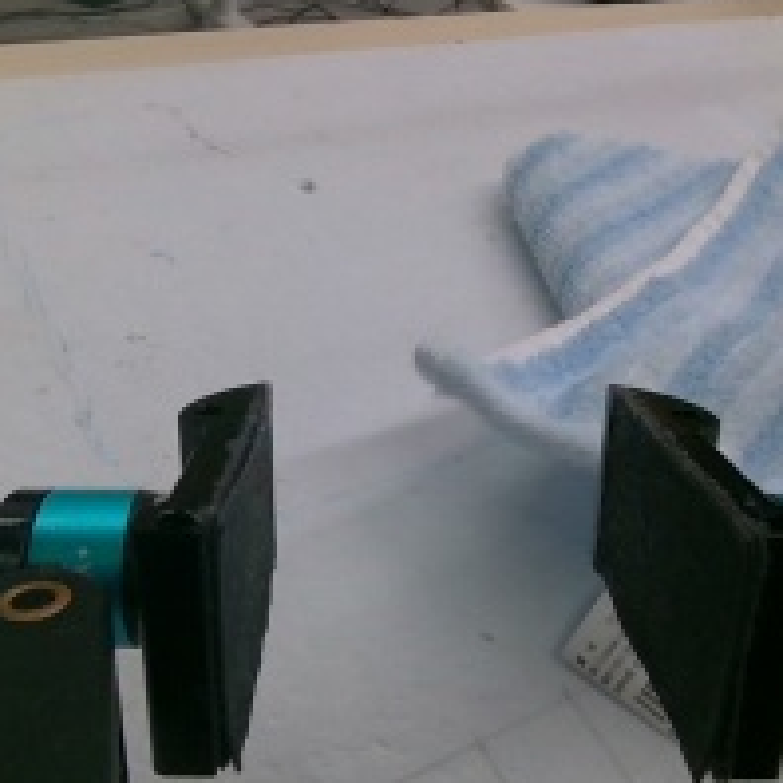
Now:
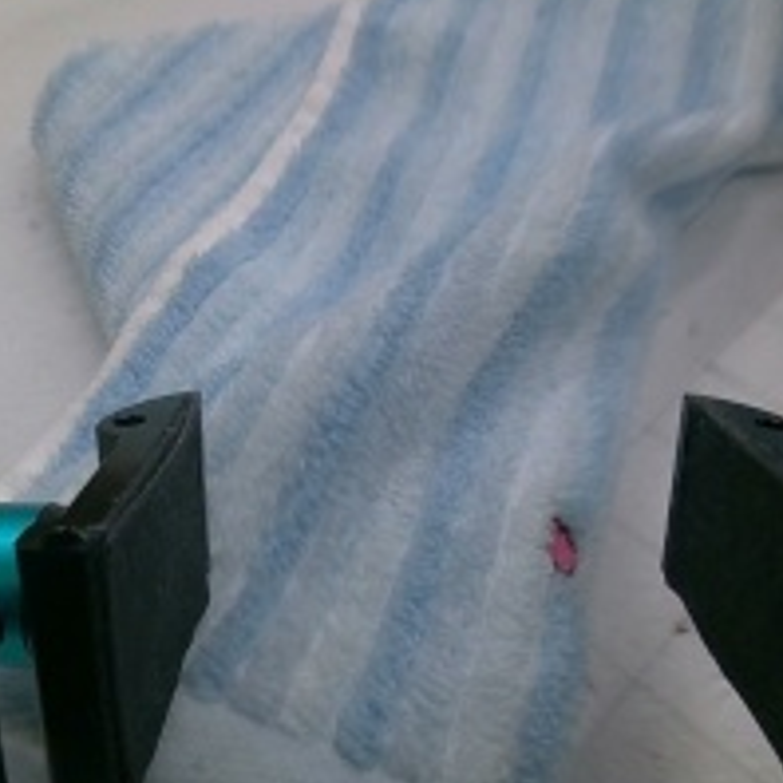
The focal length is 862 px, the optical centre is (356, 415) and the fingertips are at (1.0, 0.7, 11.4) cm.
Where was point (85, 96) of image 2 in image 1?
[559, 163]
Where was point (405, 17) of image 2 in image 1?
out of view
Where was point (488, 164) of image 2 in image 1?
out of view
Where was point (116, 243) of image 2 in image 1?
[587, 257]
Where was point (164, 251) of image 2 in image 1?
[623, 270]
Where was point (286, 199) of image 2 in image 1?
[702, 270]
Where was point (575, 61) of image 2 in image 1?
out of view
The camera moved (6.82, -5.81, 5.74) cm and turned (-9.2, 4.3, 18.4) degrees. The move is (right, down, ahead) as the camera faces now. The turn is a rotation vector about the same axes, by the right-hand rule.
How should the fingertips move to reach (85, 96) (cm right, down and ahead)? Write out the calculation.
Same point in image 1: (559, 163)
Lens distortion: small
Corrected for the turn = (559, 163) rotated by (9.2, -4.3, -18.4) degrees = (387, -35)
Shift in x = 387 - 85 = 302 px
Pixels from centre = 387 - 356 = 31 px
Depth = (focal length * move right - pixels from centre * move ahead) / shift = (862 * 6.82 - 31 * 5.74) / 302 = (5878.84 - 177.94) / 302 = 5700.9 / 302 = 18.9 cm
Right of the camera = (x - centre x) * depth / focal length = (85 - 356) * 18.9 / 862 = -5.9 cm
Down from the camera = (y - centre y) * depth / focal length = (96 - 415) * 18.9 / 862 = -7.0 cm
From the fingertips = (right, down, depth) - fingertips = (-5.9, -7.0, 18.9) - (1.0, 0.7, 11.4) = (-6.9, -7.7, 7.5) cm
Would closing now pinch that exact spot? no
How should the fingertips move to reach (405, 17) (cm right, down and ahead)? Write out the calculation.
Same point in image 1: out of view, so can't triangulate
Depth: about 20.0 cm
Right of the camera = (x - centre x) * depth / focal length = (405 - 356) * 20.0 / 862 = 1.1 cm
Down from the camera = (y - centre y) * depth / focal length = (17 - 415) * 20.0 / 862 = -9.2 cm
From the fingertips = (right, down, depth) - fingertips = (1.1, -9.2, 20.0) - (1.0, 0.7, 11.4) = (0.1, -9.9, 8.6) cm
Would closing now pinch that exact spot? no
